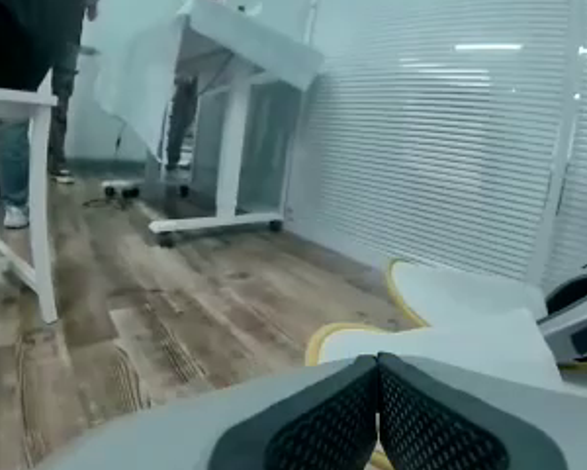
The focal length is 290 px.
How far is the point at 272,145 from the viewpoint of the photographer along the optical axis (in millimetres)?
1421

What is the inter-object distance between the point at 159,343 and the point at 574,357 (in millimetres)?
607

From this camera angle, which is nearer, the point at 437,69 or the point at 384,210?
the point at 437,69

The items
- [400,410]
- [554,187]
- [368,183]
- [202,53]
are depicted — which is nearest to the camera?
[400,410]

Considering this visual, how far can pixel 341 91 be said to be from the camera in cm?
108.9

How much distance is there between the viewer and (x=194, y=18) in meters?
0.73

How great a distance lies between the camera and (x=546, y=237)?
2.062 ft

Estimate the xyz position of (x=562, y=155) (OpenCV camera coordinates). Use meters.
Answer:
(0.706, -0.207, 0.565)

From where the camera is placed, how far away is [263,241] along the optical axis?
118.6cm

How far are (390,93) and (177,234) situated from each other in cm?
95.7

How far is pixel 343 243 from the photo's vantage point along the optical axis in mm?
1158

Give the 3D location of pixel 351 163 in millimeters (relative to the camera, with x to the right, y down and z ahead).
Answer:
(215, -274, 1094)

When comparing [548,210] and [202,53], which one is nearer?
[548,210]

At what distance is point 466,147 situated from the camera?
2.510 feet

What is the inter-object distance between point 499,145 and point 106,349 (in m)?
1.05

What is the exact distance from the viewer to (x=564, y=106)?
1.746ft

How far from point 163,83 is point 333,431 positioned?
900 millimetres

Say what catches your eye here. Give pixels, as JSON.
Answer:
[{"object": "slippers", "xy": [443, 298]}]
